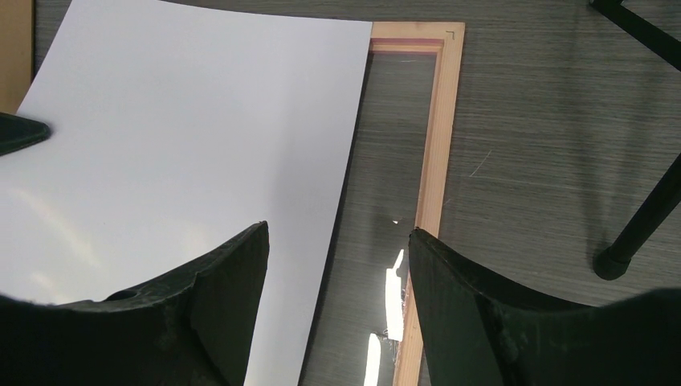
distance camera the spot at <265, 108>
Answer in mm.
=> 344
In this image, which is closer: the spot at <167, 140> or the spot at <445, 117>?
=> spot at <445, 117>
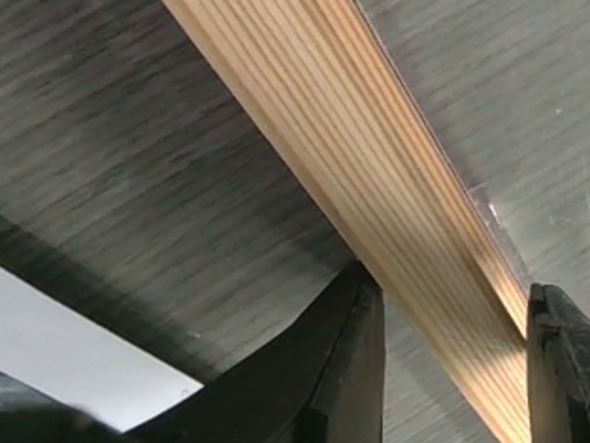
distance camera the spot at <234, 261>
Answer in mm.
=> 148
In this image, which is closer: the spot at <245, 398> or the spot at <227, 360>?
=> spot at <245, 398>
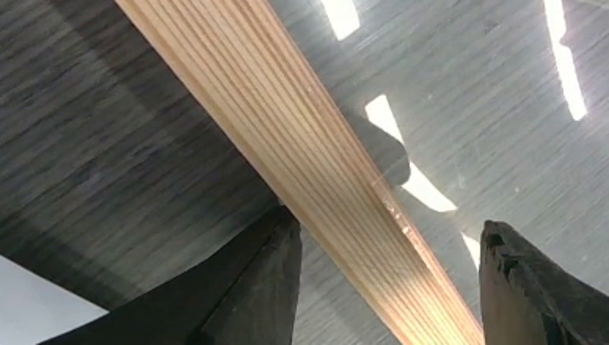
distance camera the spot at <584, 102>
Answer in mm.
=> 179
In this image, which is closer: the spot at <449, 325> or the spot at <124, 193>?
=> spot at <124, 193>
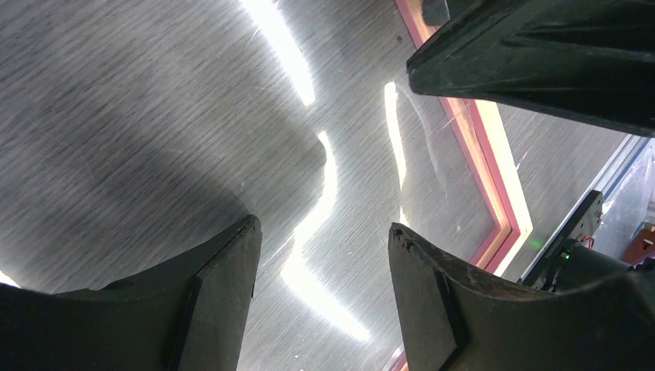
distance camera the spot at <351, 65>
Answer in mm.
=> 155
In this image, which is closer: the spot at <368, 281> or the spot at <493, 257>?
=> spot at <368, 281>
